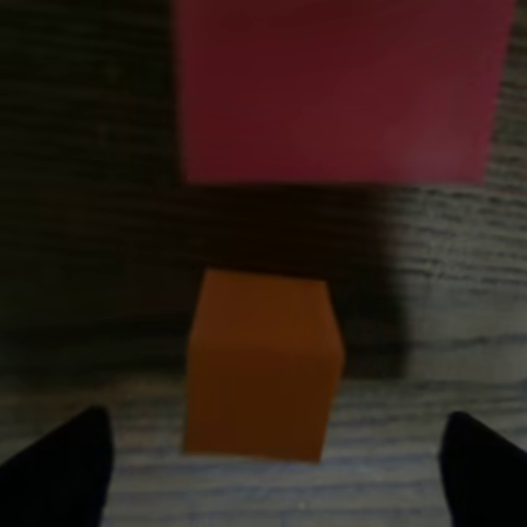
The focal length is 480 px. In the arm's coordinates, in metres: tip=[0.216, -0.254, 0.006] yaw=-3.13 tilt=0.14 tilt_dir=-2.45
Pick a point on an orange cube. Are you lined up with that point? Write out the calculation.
Orange cube: pixel (258, 365)
Going straight down, the gripper lands at: (268, 390)
Offset right in the picture ≈ -0.003 m
Offset up in the picture ≈ 0.025 m
Picture right, in the arm's axes = (cos(yaw), sin(yaw)) = (cos(-3.13), sin(-3.13)) = (-1.000, -0.012)
Picture up, in the arm's axes = (-sin(yaw), cos(yaw)) = (0.012, -1.000)
Move = offset right · picture right + offset up · picture up = -0.003 · (-1.000, -0.012) + 0.025 · (0.012, -1.000) = (0.003, -0.025) m
Target = tip + move = (0.216, -0.254) + (0.003, -0.025) = (0.219, -0.279) m
Distance to move = √(0.003² + (-0.025)²) = 0.025 m
Lined up (within 0.02 m)? 0.025 ≥ 0.02, so no
